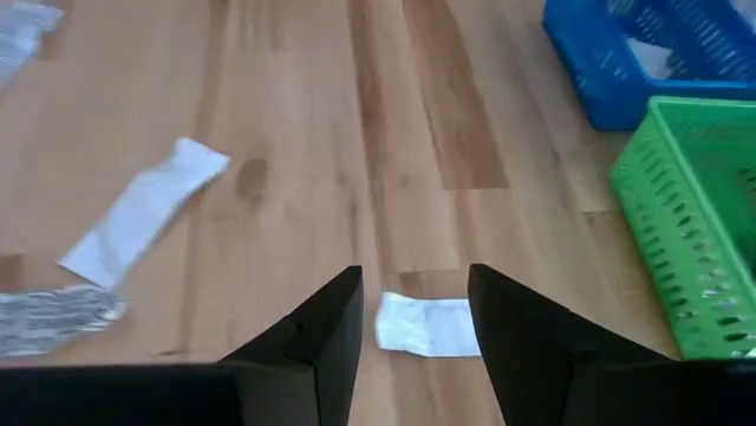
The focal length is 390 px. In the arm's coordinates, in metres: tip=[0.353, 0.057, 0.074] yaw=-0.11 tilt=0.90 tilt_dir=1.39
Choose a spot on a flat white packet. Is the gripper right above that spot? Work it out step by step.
Flat white packet: at (428, 326)
Going straight down, the gripper lands at: (392, 342)
Error right in the image ≈ 0.017 m
Error up in the image ≈ 0.009 m
Image right, in the arm's axes = (cos(yaw), sin(yaw)) = (cos(-0.11), sin(-0.11)) = (0.994, -0.110)
Image up, in the arm's axes = (-sin(yaw), cos(yaw)) = (0.110, 0.994)
Move = error right × image right + error up × image up = 0.017 × (0.994, -0.110) + 0.009 × (0.110, 0.994) = (0.018, 0.007) m
Target = tip + move = (0.353, 0.057) + (0.018, 0.007) = (0.371, 0.064) m
Length of the move = √(0.018² + 0.007²) = 0.019 m
Lined up (within 0.02 m)? 0.019 < 0.02, so yes
